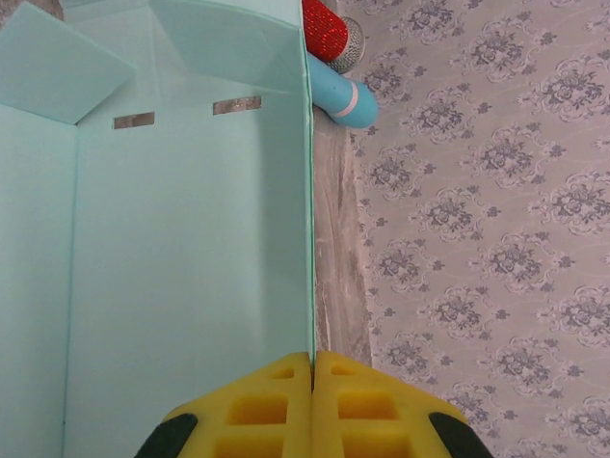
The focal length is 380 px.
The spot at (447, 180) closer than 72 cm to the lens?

yes

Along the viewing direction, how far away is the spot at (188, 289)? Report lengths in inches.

5.6 in

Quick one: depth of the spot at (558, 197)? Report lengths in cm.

38.8 cm

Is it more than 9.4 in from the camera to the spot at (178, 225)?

no

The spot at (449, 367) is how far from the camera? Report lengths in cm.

45.0 cm

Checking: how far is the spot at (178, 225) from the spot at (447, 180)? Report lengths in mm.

368 mm

